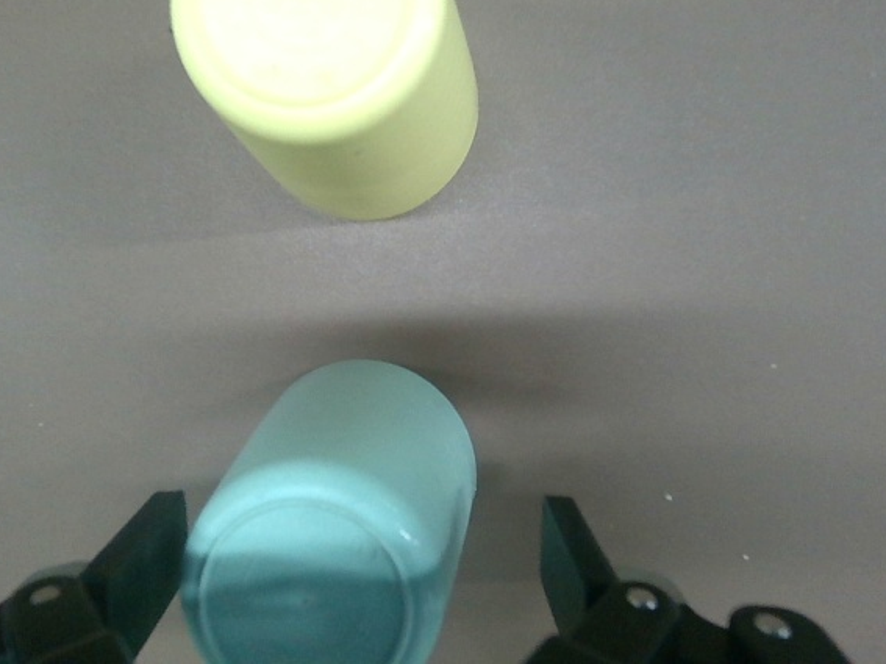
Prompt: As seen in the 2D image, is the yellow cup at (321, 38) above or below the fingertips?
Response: above

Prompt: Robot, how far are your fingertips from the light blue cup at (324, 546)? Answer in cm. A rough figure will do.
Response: 5

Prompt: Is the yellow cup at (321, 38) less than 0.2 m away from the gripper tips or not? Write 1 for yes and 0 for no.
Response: 1

